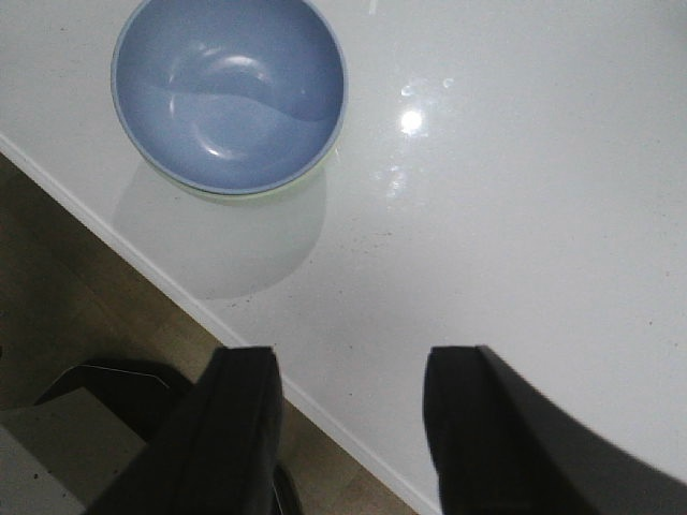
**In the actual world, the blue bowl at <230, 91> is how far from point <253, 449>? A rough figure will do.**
approx. 33 centimetres

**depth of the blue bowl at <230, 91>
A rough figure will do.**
approx. 37 centimetres

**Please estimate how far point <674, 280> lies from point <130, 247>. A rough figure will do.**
approx. 37 centimetres

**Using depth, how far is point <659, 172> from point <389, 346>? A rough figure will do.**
approx. 24 centimetres

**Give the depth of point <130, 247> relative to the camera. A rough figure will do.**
approx. 36 centimetres

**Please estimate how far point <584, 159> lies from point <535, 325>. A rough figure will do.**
approx. 13 centimetres

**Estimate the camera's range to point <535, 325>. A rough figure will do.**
approx. 35 centimetres

